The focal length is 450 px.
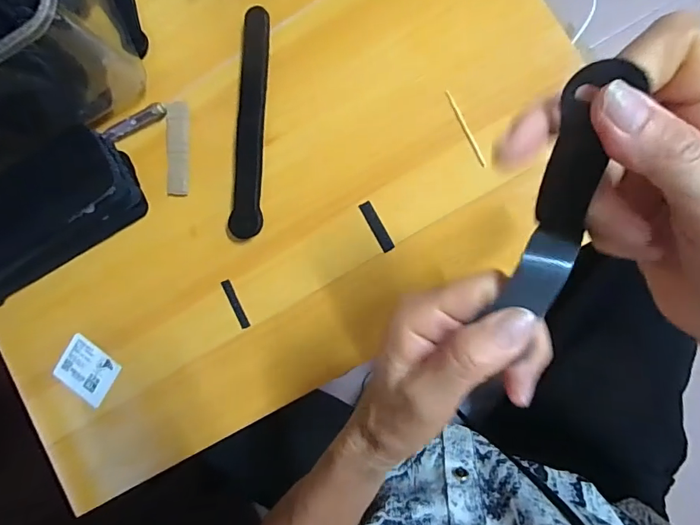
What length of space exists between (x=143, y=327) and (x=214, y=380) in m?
0.094

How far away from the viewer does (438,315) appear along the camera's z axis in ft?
0.661

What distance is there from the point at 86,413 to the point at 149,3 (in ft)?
1.333

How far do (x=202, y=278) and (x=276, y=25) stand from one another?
24.2cm

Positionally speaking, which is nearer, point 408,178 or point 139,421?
point 408,178

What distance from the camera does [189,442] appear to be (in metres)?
0.412

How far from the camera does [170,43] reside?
1.410 feet

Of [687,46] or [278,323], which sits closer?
[687,46]

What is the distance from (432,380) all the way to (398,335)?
2.7 cm

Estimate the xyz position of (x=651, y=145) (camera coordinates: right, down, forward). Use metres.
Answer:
(0.097, -0.038, 0.143)

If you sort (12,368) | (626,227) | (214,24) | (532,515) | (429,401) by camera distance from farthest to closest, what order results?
1. (12,368)
2. (214,24)
3. (532,515)
4. (429,401)
5. (626,227)

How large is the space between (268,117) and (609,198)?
31.3 centimetres

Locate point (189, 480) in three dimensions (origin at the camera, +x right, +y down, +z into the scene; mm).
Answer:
(-226, 306, 633)

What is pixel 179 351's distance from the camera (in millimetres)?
424

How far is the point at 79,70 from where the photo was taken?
1.269 ft

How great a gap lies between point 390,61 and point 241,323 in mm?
268

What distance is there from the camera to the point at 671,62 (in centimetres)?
14.6

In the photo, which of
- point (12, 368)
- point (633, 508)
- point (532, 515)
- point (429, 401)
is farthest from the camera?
point (12, 368)

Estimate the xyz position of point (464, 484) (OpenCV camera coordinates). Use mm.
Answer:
(85, 165, 332)

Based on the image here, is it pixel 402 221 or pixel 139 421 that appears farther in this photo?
pixel 139 421

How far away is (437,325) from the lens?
203mm

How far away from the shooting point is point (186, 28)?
426mm

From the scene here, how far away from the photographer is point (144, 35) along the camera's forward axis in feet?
1.437
